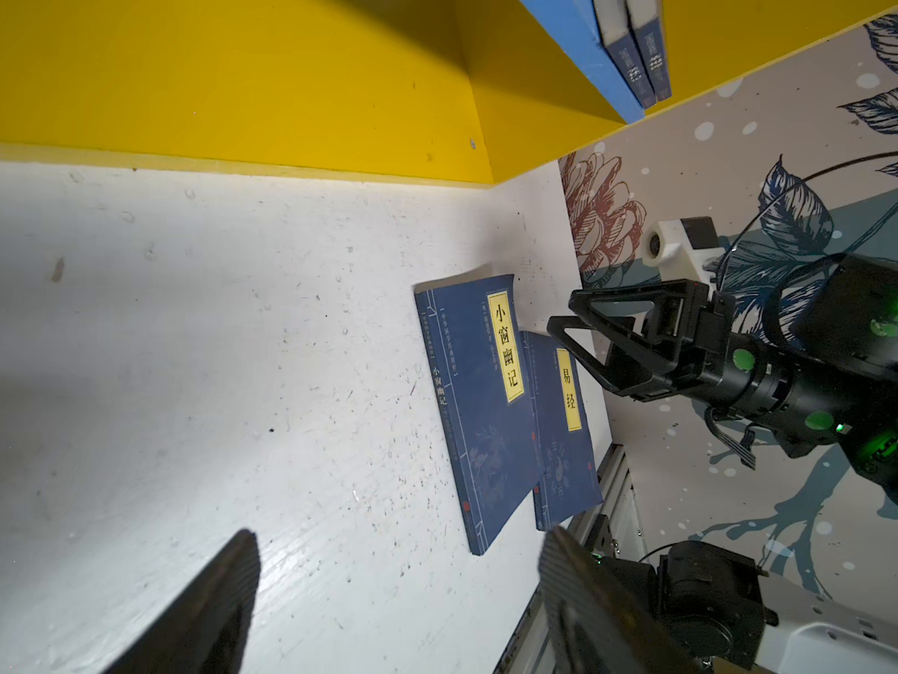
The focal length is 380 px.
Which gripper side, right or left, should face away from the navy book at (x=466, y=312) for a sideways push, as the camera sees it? left
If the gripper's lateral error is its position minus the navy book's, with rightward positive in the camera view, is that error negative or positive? negative
